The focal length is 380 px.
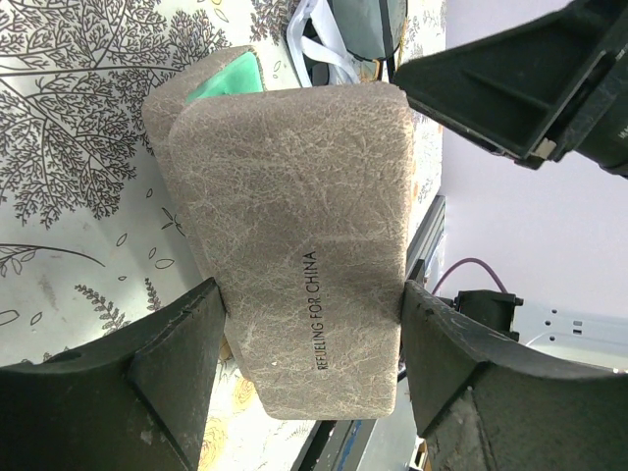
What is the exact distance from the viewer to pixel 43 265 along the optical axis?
120mm

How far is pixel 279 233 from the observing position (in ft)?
0.394

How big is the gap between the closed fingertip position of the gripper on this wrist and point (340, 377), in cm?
4.0

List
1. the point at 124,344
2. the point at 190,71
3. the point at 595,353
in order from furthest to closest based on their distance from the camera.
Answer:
the point at 595,353, the point at 190,71, the point at 124,344

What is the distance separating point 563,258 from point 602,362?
1.221 feet

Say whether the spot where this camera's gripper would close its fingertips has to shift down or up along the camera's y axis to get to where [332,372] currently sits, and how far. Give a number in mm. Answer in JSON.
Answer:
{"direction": "down", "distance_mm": 35}

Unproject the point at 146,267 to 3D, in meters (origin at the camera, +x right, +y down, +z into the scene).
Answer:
(-0.069, 0.012, 0.155)

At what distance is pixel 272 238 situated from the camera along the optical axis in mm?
122

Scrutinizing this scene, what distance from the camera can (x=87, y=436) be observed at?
0.199 feet

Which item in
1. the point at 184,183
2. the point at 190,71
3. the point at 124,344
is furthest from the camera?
the point at 190,71

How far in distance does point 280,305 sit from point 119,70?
101 millimetres

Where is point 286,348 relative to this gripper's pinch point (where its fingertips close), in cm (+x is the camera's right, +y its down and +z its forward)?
(-1.0, 2.4, 0.1)

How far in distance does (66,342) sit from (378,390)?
4.68 inches

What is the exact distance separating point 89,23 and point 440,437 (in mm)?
163

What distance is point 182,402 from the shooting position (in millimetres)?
99

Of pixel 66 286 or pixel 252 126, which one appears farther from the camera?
pixel 66 286

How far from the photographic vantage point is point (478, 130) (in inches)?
7.65

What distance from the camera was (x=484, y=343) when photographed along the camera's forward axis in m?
0.085

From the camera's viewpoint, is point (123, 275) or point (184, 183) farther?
point (123, 275)

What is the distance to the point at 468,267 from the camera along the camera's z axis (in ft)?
2.762

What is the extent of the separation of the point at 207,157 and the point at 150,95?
0.100 ft

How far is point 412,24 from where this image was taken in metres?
0.440

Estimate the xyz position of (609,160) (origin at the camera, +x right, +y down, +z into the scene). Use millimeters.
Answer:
(168, -45, 215)

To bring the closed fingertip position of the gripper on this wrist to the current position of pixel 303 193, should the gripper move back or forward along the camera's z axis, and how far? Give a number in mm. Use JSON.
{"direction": "back", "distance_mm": 38}

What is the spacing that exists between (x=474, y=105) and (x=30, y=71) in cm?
18.4

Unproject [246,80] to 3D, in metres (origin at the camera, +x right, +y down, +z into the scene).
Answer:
(-0.027, -0.063, 0.152)

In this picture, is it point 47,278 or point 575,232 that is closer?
point 47,278
